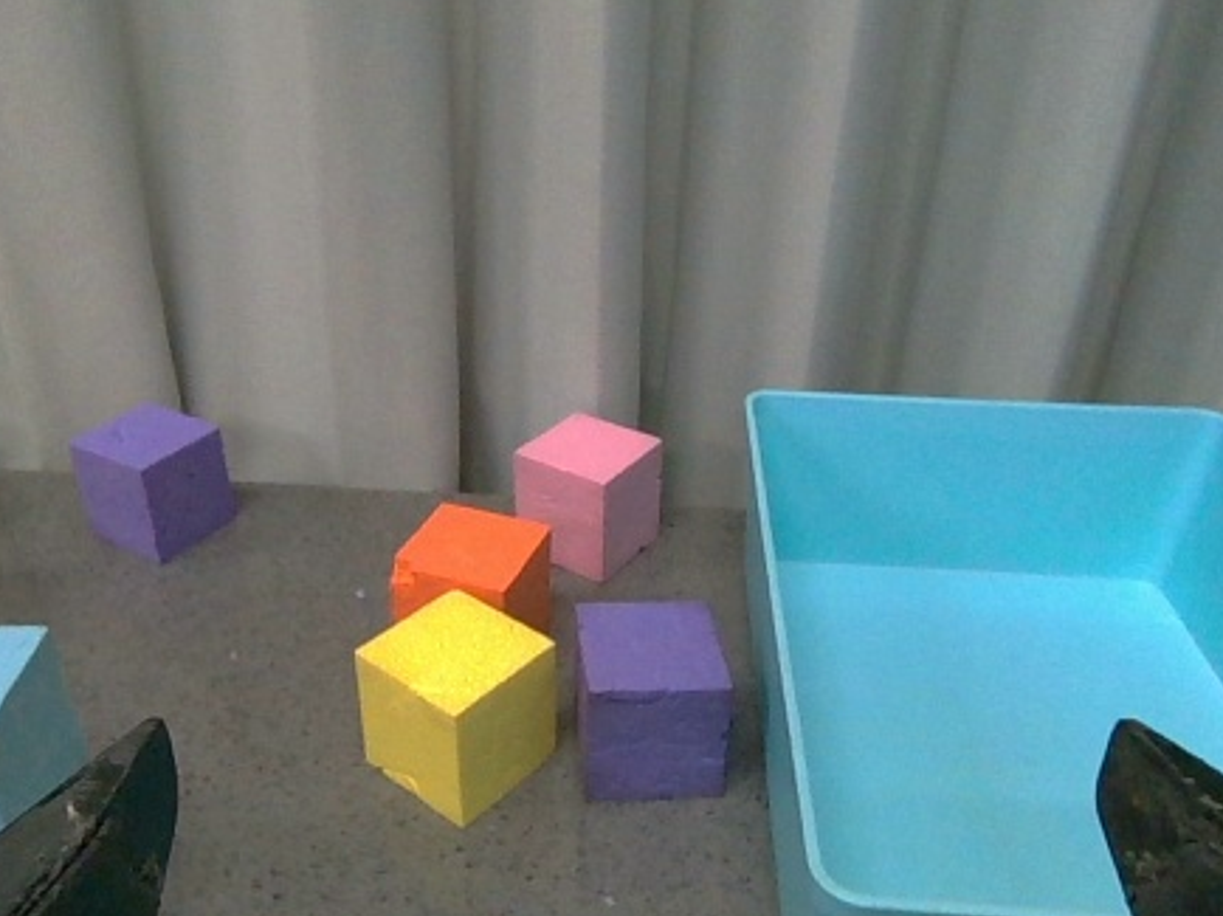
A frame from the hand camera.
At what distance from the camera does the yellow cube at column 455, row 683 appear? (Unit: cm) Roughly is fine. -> roughly 44 cm
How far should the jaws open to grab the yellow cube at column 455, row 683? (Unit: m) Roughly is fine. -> roughly 0.09 m
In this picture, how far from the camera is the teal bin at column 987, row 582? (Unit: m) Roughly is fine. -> roughly 0.61 m
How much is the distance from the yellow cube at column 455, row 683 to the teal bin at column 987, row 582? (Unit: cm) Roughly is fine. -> roughly 33 cm
